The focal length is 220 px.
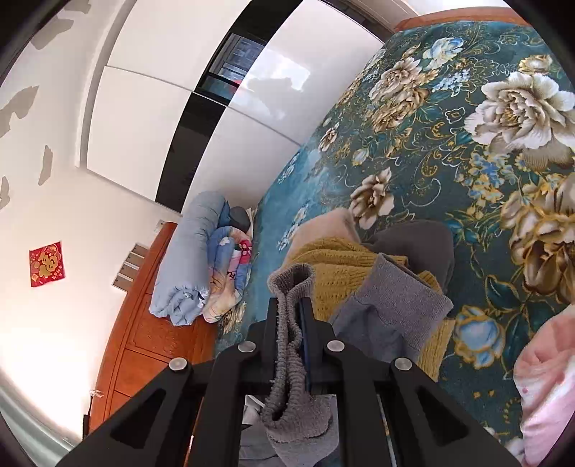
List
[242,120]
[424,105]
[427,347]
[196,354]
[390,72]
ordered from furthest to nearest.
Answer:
1. [242,120]
2. [196,354]
3. [390,72]
4. [424,105]
5. [427,347]

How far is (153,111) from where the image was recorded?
124.1 centimetres

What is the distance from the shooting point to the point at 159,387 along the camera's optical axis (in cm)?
5.1

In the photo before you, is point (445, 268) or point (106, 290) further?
point (106, 290)

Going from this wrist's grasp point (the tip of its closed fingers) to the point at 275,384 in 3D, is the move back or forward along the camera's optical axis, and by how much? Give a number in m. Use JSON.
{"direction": "back", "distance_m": 0.062}

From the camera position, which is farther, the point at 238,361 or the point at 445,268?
the point at 445,268

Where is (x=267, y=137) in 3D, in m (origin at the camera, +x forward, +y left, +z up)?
(1.427, 0.133, 0.780)

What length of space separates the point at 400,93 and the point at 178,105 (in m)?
1.479

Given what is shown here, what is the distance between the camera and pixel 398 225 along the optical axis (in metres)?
0.312

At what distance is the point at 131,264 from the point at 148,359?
779mm

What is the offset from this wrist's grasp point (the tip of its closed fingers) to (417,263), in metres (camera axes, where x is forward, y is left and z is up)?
(0.105, -0.157, 0.017)

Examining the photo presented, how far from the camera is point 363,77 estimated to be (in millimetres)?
798

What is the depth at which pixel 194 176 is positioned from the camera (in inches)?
64.61

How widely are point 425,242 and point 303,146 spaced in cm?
108.9

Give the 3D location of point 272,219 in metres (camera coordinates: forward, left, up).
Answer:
(1.137, 0.073, 0.146)

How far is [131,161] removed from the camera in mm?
1539

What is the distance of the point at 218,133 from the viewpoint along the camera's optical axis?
4.619ft

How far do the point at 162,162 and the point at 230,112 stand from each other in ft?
2.458

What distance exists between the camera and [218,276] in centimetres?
106.1

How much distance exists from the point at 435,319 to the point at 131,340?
4.359ft

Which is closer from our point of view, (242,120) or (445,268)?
(445,268)

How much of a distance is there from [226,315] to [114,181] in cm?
181.9

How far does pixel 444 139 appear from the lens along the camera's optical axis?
31.7cm

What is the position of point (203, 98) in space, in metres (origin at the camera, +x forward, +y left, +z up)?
(1.226, 0.586, 1.050)

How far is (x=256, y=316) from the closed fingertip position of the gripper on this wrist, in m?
0.731

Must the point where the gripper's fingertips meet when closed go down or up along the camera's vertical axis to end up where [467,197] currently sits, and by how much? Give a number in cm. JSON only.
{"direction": "up", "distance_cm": 11.3}

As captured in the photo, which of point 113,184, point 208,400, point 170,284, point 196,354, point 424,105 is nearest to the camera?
point 208,400
